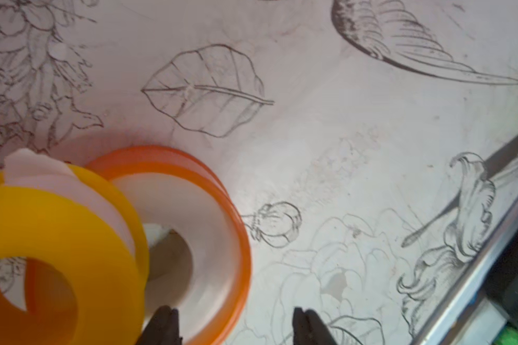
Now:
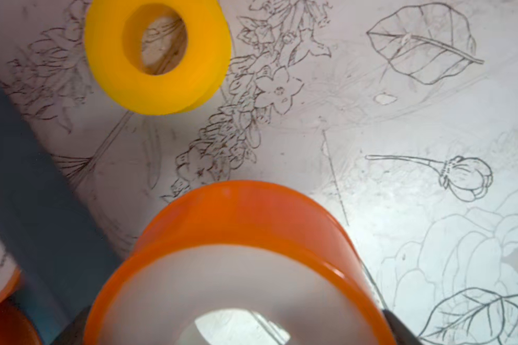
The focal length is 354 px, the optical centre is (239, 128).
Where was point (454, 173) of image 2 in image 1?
[265, 222]
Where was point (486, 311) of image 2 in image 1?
hidden
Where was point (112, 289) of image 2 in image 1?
moved
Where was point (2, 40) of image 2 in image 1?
out of view
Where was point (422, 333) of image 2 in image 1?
out of view
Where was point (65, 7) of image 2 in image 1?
out of view
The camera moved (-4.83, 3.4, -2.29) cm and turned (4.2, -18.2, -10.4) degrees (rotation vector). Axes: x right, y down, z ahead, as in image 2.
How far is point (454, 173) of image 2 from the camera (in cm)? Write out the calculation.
In image 1: (265, 222)
Lens distortion: small, but non-square pixels can throw off triangulation
Depth by eye: about 15.8 cm
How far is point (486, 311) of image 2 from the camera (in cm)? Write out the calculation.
In image 1: hidden, so can't triangulate
Depth by eye: about 16.1 cm
